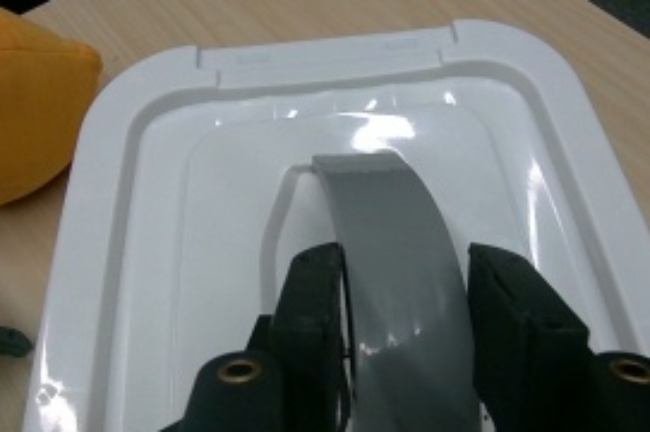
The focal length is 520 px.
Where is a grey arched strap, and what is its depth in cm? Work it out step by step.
Pixel: (392, 277)
Endpoints: (355, 352), (471, 339)
Size in pixels = sqrt((471 - 355)^2 + (352 - 339)^2) = 117 px
Actual size ≈ 2.2 cm
Depth = focal length * actual size / size in pixels = 520 * 2.2 / 117 = 9.8 cm
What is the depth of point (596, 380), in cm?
6.9
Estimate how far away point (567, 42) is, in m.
0.370
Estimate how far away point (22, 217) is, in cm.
31.1
